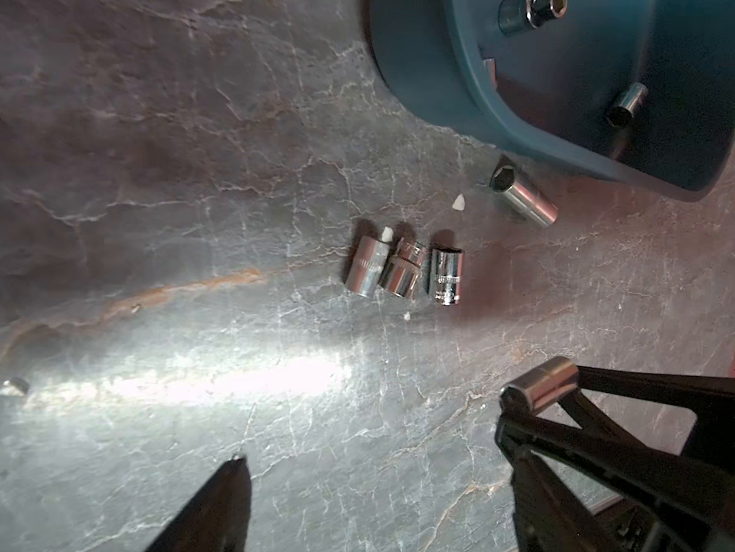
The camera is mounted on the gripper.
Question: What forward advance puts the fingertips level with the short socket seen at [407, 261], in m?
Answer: 0.099 metres

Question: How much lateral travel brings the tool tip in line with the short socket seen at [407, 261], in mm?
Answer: right by 12 millimetres

